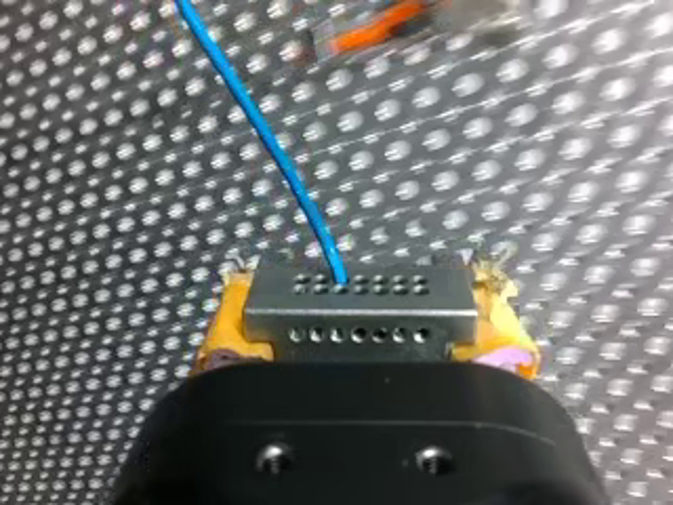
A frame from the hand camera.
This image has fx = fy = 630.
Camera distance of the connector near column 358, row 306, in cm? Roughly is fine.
12 cm
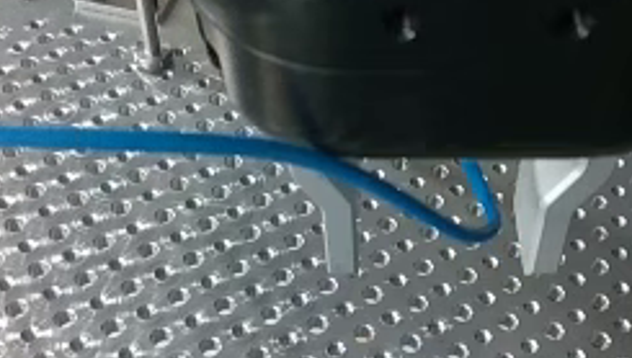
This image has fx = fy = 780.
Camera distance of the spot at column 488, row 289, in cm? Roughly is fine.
34 cm
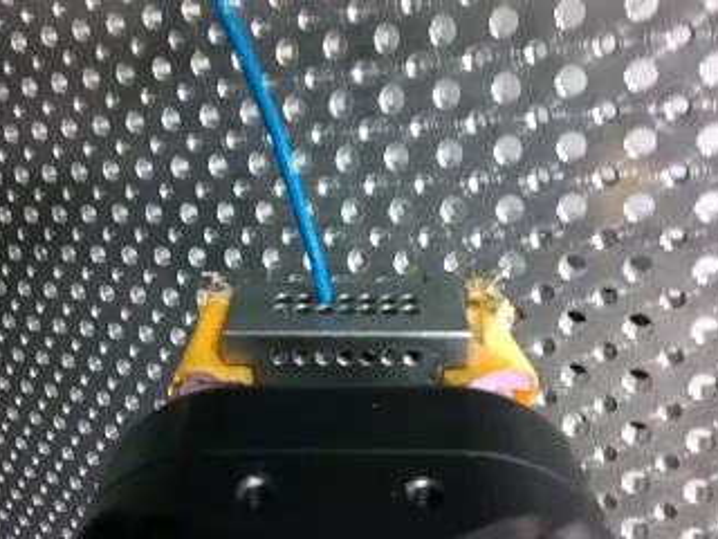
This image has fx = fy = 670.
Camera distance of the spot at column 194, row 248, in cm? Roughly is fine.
30 cm
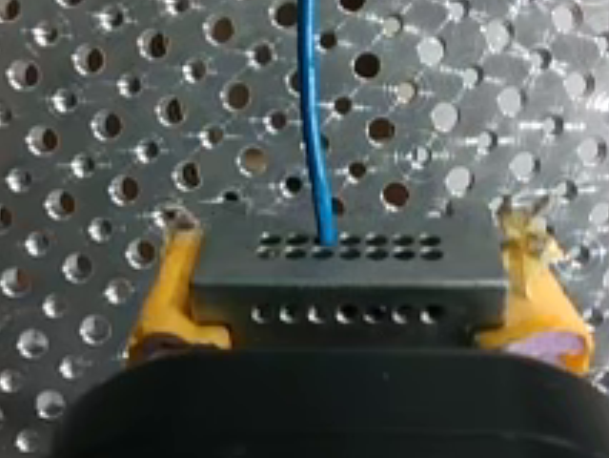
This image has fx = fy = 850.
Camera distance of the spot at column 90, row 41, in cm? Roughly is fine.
26 cm
